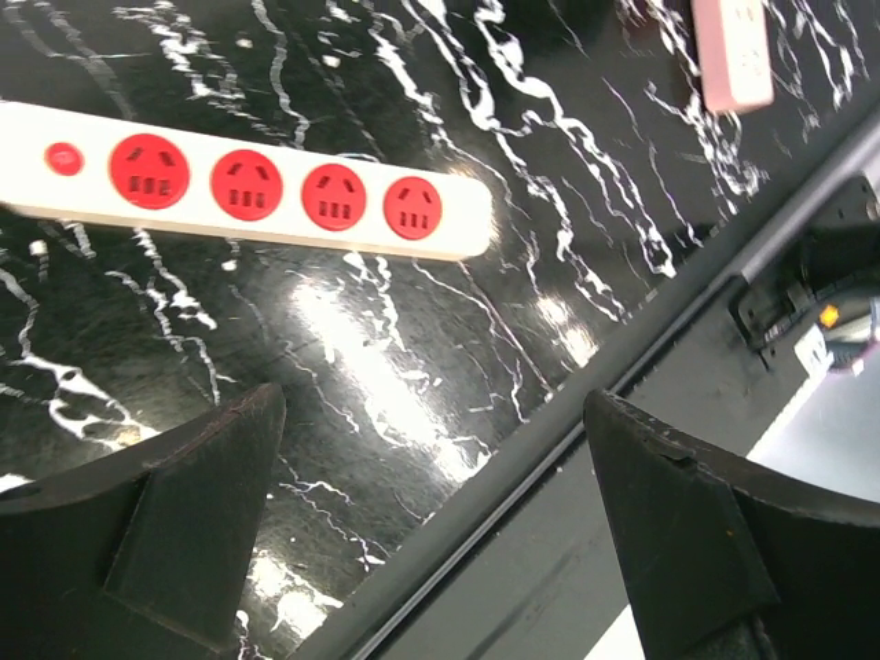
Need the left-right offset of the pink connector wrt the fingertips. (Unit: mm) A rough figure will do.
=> Right by 216 mm.
